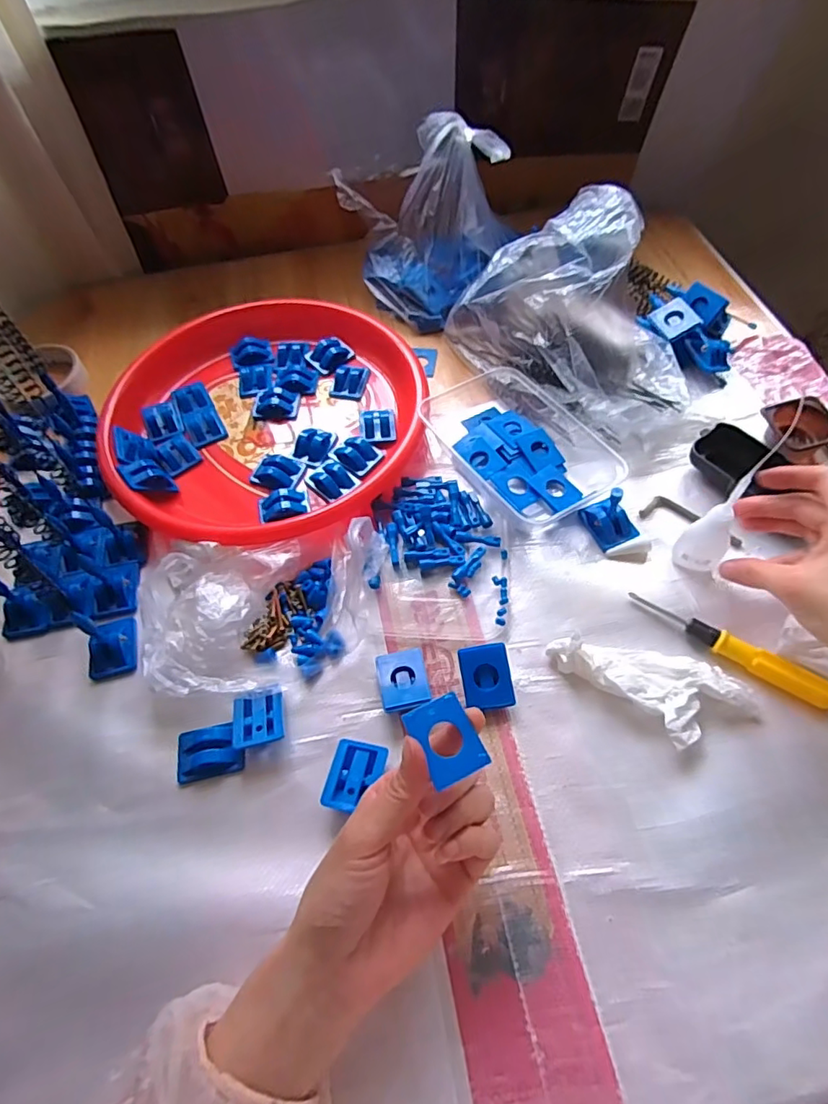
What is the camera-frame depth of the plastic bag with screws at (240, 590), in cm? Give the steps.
Edge pixels: (138, 612), (380, 578)
Physical span parallel to the image plane ~ 18.2 cm
Span in pixels = sqrt((380 - 138)**2 + (612 - 578)**2) = 244 px
Focal length ~ 550 px
Depth = focal length * physical span / span in pixels = 550 * 18.2 / 244 = 41.0 cm
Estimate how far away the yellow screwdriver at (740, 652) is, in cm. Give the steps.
Edge pixels: (629, 599), (827, 694)
Physical span parallel to the image plane ~ 15.7 cm
Span in pixels = sqrt((827 - 629)**2 + (694 - 599)**2) = 220 px
Depth = focal length * physical span / span in pixels = 550 * 15.7 / 220 = 39.2 cm
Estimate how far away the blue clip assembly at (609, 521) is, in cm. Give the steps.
Edge pixels: (600, 501), (626, 543)
Physical span parallel to the image plane ~ 4.0 cm
Span in pixels = sqrt((626 - 600)**2 + (543 - 501)**2) = 49 px
Depth = focal length * physical span / span in pixels = 550 * 4.0 / 49 = 44.9 cm
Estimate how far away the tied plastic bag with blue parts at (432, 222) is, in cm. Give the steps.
Edge pixels: (434, 112), (434, 333)
Physical span parallel to the image plane ~ 23.1 cm
Span in pixels = 333 - 112 = 221 px
Depth = focal length * physical span / span in pixels = 550 * 23.1 / 221 = 57.5 cm
